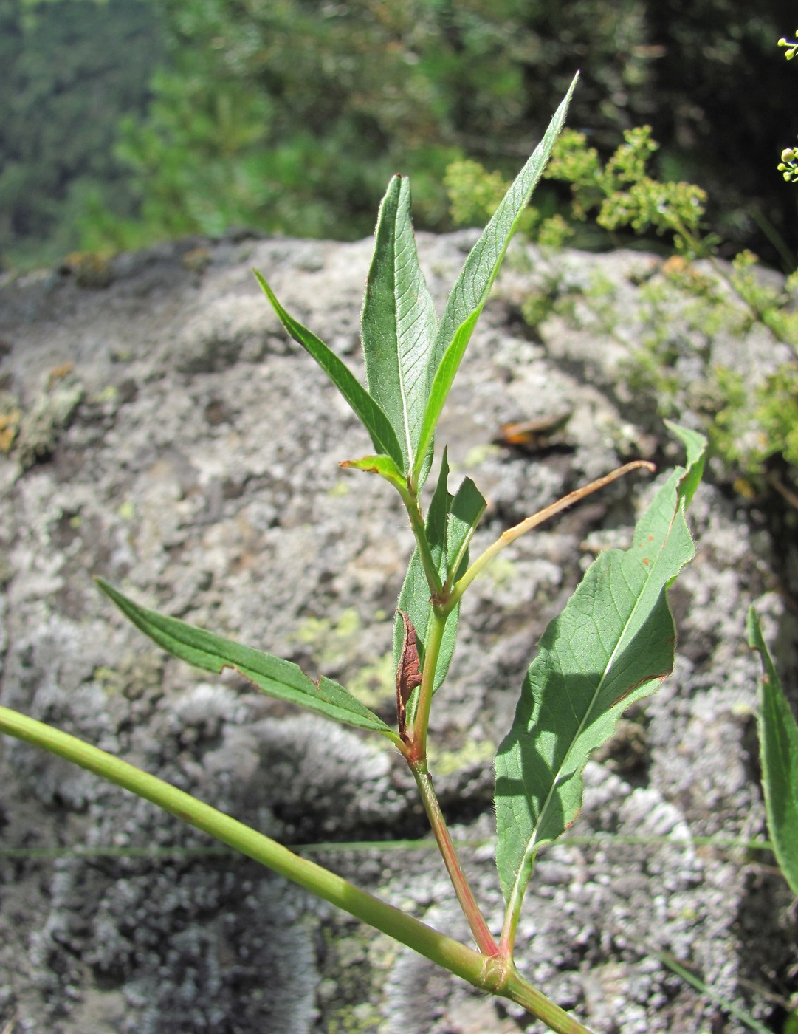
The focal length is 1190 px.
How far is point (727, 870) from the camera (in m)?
0.240
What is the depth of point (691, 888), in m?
0.237
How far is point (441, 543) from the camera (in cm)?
17.5
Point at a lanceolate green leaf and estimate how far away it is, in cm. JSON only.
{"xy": [591, 679], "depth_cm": 17.9}
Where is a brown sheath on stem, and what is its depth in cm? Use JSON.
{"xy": [407, 673], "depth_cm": 16.3}
